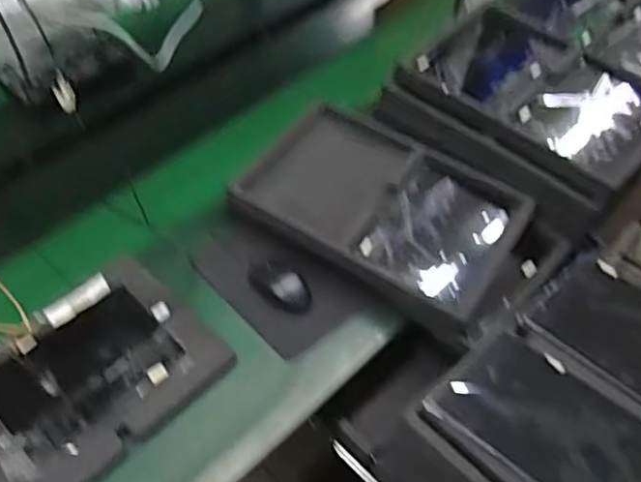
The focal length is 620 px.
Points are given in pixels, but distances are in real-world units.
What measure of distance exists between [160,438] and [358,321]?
346 mm

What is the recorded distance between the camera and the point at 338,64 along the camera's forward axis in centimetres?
134.6

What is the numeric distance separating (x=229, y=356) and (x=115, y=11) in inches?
18.20

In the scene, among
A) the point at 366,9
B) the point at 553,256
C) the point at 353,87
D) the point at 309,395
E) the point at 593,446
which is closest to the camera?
the point at 593,446

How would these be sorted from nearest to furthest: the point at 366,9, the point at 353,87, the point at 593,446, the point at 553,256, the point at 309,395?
the point at 593,446
the point at 309,395
the point at 553,256
the point at 353,87
the point at 366,9

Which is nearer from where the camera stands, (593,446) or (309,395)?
(593,446)

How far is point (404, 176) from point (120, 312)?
0.574 m

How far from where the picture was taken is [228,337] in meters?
0.892

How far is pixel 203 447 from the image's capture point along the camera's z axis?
0.801 metres

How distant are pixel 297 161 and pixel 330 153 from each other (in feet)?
0.192

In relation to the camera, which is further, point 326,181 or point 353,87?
point 353,87

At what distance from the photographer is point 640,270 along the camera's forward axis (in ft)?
6.270

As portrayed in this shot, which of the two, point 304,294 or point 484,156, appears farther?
point 484,156

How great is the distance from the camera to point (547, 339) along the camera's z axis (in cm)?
88.2

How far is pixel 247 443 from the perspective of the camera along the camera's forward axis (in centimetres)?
81.8

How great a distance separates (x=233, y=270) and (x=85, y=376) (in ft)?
1.399

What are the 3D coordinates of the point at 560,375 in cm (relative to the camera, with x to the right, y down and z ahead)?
(31.7, 18.2, 85.3)

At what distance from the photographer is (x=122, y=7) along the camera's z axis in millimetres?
696

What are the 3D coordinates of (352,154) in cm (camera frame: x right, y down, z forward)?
(5.0, -14.3, 110.0)

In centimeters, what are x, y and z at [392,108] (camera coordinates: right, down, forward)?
(12.1, -22.8, 116.3)

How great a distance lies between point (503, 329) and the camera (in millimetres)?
915

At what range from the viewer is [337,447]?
984 millimetres

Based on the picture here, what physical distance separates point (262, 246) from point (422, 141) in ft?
1.194
